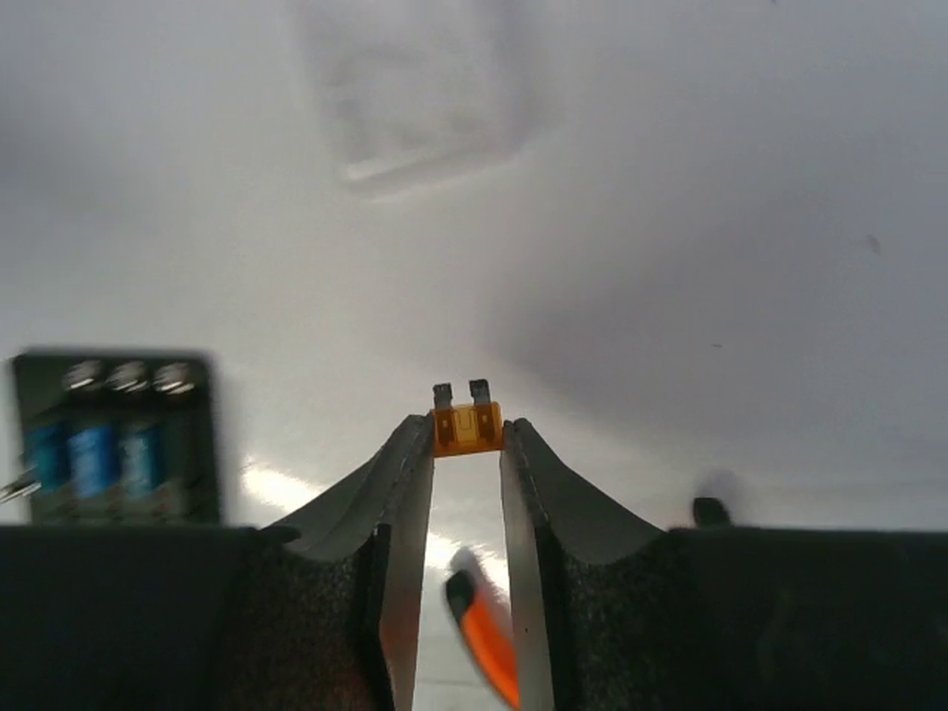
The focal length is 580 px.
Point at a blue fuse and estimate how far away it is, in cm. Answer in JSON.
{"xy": [94, 458], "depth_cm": 17.7}
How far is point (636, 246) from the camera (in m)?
0.176
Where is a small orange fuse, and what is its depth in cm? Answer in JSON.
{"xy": [468, 428], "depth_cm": 14.5}
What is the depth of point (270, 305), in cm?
18.9
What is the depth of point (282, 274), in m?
0.187
